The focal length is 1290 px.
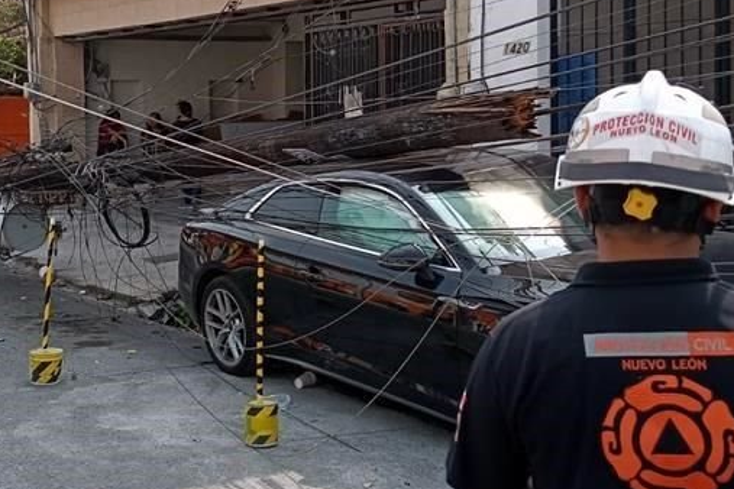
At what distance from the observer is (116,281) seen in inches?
528

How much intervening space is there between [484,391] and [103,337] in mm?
8592

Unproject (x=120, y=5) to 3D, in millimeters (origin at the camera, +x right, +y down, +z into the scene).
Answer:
(-3633, -3542, 18771)

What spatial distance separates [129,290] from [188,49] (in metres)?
10.2

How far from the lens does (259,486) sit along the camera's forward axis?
6411 mm

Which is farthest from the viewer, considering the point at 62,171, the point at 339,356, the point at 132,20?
the point at 132,20

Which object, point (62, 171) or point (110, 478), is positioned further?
point (62, 171)

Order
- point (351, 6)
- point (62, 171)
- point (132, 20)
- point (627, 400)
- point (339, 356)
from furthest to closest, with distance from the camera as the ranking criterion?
point (132, 20) → point (351, 6) → point (62, 171) → point (339, 356) → point (627, 400)

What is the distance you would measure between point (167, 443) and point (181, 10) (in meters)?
10.9

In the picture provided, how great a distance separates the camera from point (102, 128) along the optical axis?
495 inches

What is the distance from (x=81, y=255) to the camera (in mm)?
14787

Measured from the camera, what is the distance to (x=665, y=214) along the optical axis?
7.46 ft

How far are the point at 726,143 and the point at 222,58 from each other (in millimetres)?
20599

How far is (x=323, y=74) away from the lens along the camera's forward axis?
1690 centimetres

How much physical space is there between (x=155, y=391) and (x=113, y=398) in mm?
326

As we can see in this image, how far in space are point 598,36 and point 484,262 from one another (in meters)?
4.82

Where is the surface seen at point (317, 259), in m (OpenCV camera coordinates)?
(-0.31, 0.10, 8.09)

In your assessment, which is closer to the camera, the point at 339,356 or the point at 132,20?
the point at 339,356

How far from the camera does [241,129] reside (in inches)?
689

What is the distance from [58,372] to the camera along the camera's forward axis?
871cm

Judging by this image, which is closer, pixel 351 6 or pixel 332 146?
pixel 332 146

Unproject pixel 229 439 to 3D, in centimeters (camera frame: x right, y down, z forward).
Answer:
(-78, 110, 729)

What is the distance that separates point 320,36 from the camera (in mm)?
16498
